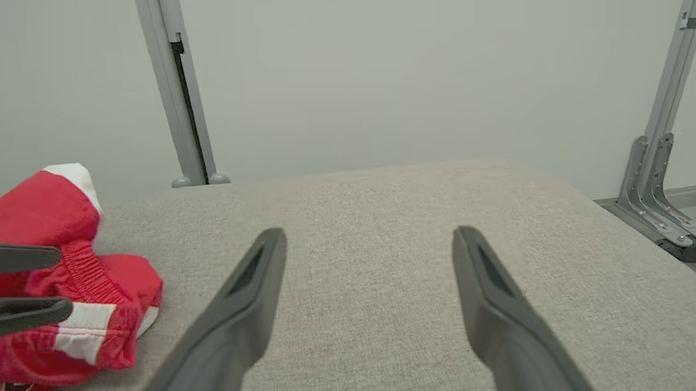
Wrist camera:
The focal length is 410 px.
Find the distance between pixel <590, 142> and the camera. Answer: Approximately 90.5 cm.
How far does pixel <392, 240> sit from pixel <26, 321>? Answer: Approximately 24.9 cm.
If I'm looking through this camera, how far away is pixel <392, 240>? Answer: Approximately 34.8 cm.
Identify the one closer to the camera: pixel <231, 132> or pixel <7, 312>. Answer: Pixel <7, 312>.
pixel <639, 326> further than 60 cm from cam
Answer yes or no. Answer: No.
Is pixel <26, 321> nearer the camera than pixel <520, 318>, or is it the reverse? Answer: Pixel <520, 318>.
